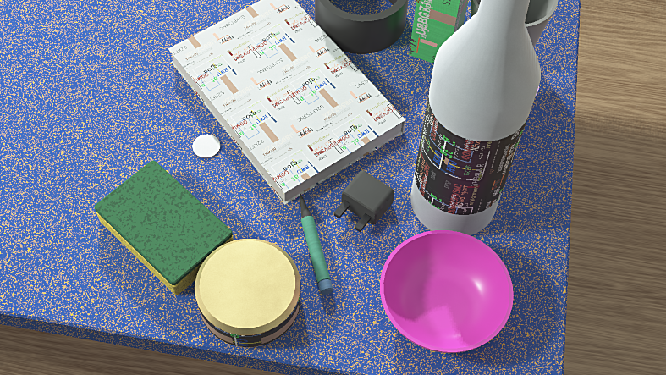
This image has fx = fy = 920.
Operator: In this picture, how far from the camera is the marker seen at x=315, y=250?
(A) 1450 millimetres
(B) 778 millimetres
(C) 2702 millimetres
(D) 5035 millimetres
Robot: B
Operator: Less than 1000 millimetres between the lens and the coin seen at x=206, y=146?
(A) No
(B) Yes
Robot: B
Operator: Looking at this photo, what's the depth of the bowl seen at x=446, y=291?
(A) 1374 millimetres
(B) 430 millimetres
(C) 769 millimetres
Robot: C
